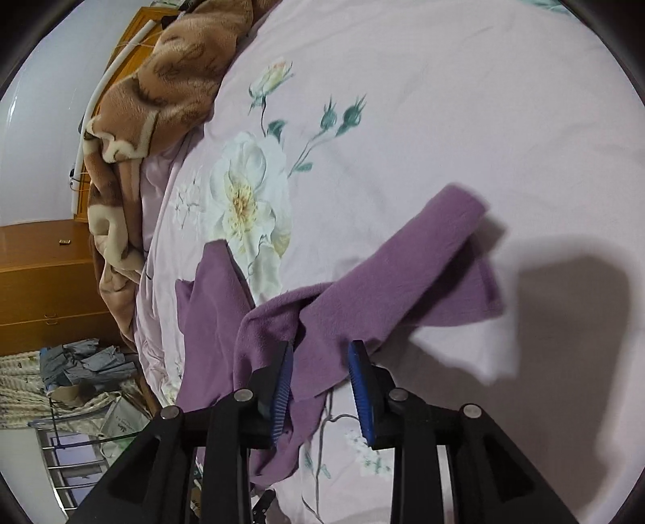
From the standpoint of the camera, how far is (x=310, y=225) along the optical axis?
19.9cm

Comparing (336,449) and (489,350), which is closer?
(489,350)

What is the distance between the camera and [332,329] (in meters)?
0.161

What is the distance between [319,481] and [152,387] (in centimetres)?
75.0

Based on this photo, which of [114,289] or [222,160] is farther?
[114,289]

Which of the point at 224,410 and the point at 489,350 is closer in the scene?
the point at 224,410

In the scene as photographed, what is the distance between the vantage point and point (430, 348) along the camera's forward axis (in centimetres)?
13.4

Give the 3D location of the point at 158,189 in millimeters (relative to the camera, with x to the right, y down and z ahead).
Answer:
(-354, -205, 438)

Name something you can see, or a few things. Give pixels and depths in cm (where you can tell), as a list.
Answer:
- bunched strip (423, 262)
- metal rack (65, 476)
- wooden cabinet (40, 282)
- brown patterned blanket (161, 81)
- pale pink floral sheet (444, 121): 11.7 cm

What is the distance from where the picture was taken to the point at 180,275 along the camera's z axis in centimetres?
43.0

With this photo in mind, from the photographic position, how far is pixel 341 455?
0.597ft

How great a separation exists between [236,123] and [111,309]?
28.79 inches

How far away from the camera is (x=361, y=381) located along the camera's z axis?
0.296 feet

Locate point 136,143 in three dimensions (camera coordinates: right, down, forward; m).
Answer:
(-0.325, -0.247, 0.302)

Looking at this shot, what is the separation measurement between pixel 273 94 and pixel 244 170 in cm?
10.0

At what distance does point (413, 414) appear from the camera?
67 mm

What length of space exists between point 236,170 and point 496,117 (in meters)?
0.283

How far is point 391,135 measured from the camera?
144mm
